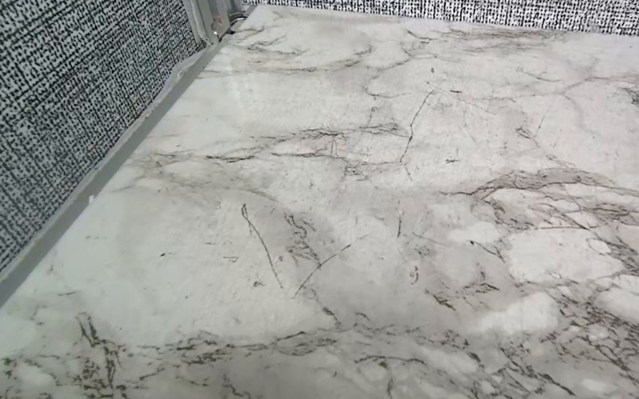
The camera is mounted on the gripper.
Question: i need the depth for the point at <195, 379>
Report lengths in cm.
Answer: 20.8

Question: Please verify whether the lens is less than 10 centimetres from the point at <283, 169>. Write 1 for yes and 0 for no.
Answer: 0

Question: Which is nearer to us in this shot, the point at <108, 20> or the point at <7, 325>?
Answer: point at <7, 325>

